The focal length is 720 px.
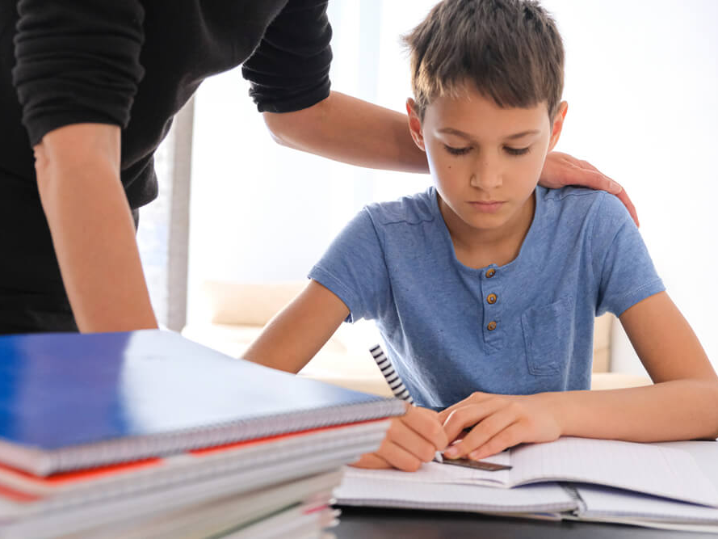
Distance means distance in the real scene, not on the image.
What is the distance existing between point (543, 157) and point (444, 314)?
0.91 ft

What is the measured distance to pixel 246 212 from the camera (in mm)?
5016

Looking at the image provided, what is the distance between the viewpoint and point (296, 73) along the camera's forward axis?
3.45 ft

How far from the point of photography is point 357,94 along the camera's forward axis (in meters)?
4.77

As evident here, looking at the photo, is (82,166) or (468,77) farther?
(468,77)

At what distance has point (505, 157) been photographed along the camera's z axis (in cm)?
98

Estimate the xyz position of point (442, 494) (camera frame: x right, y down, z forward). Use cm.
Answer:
(6, 16, 53)

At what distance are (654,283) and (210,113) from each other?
4346 mm

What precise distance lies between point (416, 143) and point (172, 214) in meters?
4.21

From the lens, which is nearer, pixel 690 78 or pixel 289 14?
pixel 289 14

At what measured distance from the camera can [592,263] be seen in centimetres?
112

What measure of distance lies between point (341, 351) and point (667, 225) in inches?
73.4

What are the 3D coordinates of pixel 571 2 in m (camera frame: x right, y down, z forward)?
(0.90, -1.14, 3.09)

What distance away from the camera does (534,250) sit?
3.73ft

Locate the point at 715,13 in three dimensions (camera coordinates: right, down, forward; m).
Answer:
(1.13, -0.81, 2.31)

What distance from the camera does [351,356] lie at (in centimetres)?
347

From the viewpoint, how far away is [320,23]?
1.04 meters

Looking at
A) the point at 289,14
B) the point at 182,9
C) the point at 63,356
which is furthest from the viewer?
the point at 289,14

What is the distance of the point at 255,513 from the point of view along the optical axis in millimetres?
315

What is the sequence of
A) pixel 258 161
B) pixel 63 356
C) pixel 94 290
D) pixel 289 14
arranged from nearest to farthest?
1. pixel 63 356
2. pixel 94 290
3. pixel 289 14
4. pixel 258 161

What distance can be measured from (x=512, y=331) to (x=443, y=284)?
5.0 inches

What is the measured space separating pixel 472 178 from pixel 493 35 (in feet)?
0.74

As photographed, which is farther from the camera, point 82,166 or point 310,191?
point 310,191
